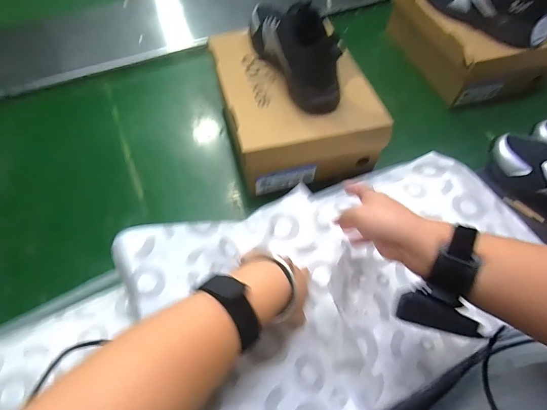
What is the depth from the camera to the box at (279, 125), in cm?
59.0
